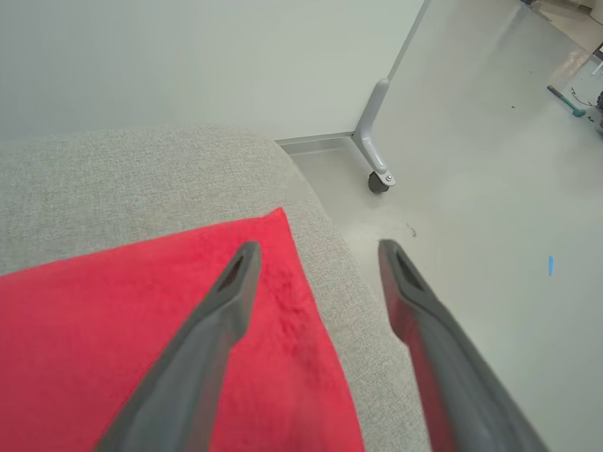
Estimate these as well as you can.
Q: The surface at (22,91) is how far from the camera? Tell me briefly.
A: 43.9 centimeters, roughly.
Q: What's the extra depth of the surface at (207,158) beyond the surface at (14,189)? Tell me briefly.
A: Roughly 7.8 centimeters farther from the camera.
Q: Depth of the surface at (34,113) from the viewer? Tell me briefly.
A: 46.8 centimeters.
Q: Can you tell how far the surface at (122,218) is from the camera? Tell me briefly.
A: About 24.5 centimeters.
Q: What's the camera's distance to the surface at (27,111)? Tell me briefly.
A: Looks like 46.3 centimeters.
